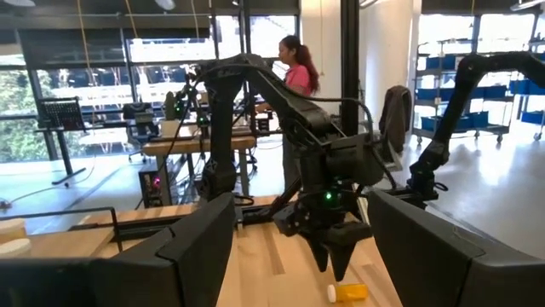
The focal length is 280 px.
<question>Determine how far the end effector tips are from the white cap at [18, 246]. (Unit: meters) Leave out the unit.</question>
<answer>0.327</answer>
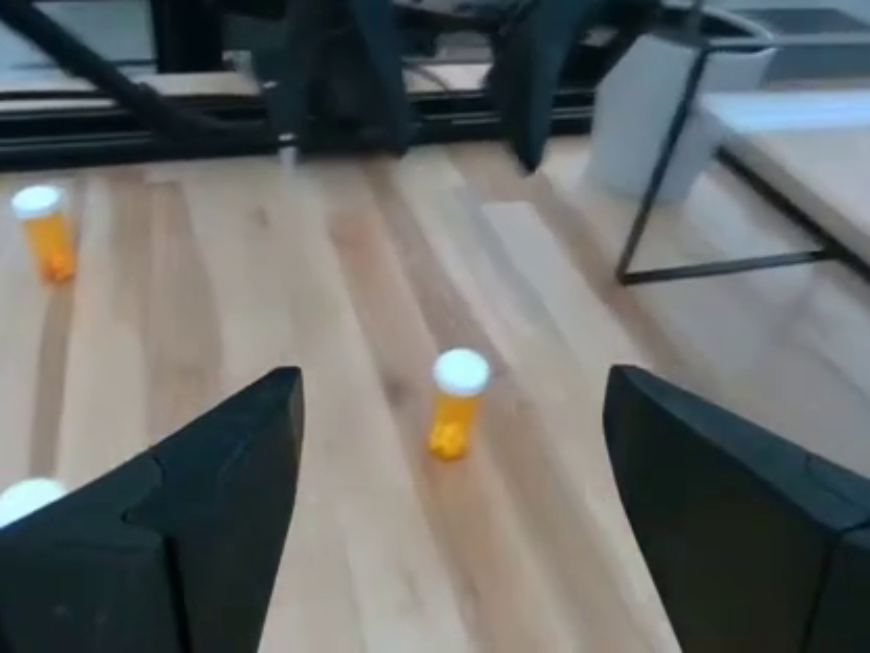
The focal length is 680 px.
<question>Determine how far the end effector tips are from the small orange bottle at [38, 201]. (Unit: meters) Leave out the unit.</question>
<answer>0.393</answer>
